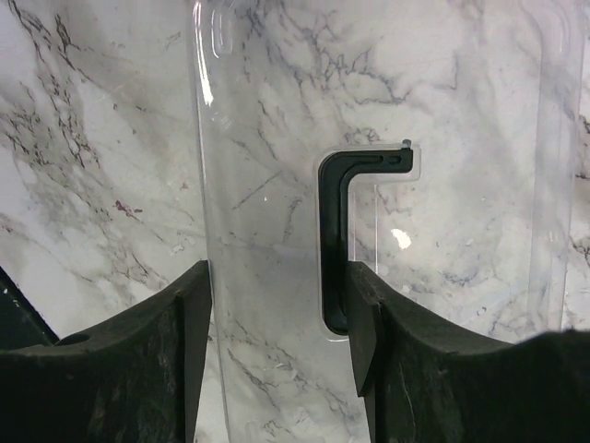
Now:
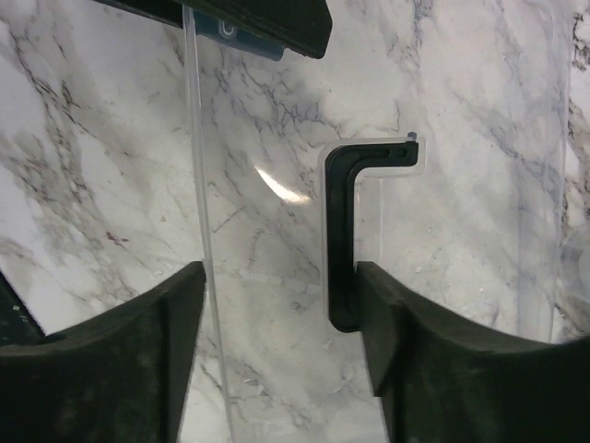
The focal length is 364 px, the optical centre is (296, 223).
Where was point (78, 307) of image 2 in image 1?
[83, 289]
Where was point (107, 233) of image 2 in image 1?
[116, 202]
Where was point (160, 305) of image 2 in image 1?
on the gripper
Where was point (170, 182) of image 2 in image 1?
[192, 142]
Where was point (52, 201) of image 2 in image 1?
[47, 164]
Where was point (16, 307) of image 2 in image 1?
[6, 291]
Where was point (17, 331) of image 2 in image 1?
[8, 318]
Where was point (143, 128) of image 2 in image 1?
[160, 77]
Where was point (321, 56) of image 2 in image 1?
moved
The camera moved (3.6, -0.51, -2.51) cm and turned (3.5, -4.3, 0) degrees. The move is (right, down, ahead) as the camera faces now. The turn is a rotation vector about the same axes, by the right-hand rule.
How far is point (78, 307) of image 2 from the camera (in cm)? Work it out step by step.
Same point in image 1: (83, 289)
Lens distortion: small
Corrected for the turn = (83, 289) rotated by (-3.5, 4.3, 0) degrees = (116, 309)
Parallax in x = 116 - 78 = 38 px
Pixels from centre = 116 - 296 = -180 px
Depth = (focal length * move right - pixels from centre * move ahead) / parallax = (364 * 3.6 - (-180) * (-2.51)) / 38 = (1310.4 - 451.8) / 38 = 858.6 / 38 = 22.6 cm
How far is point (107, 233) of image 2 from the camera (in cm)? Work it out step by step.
Same point in image 1: (116, 202)
Lens distortion: small
Corrected for the turn = (116, 202) rotated by (-3.5, 4.3, 0) degrees = (149, 225)
Parallax in x = 149 - 107 = 42 px
Pixels from centre = 149 - 296 = -147 px
Depth = (focal length * move right - pixels from centre * move ahead) / parallax = (364 * 3.6 - (-147) * (-2.51)) / 42 = (1310.4 - 368.97) / 42 = 941.43 / 42 = 22.4 cm
